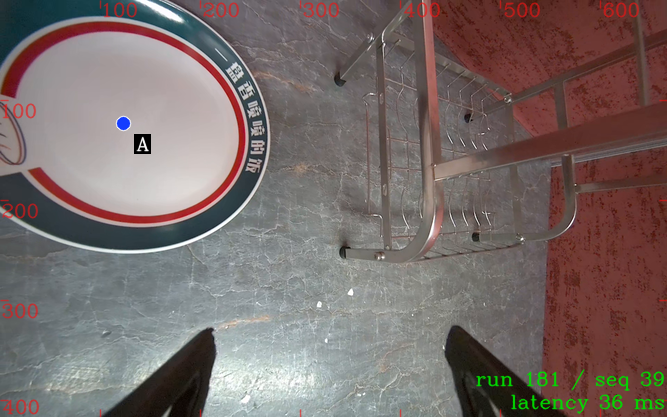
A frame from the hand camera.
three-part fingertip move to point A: Left by 6.6in, up by 2.3in and forward by 5.3in.
